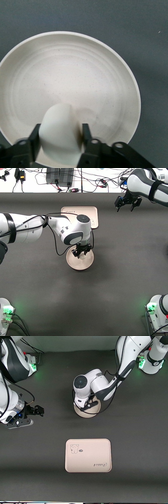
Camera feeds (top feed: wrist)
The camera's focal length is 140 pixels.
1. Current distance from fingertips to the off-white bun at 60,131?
Approx. 0.030 metres
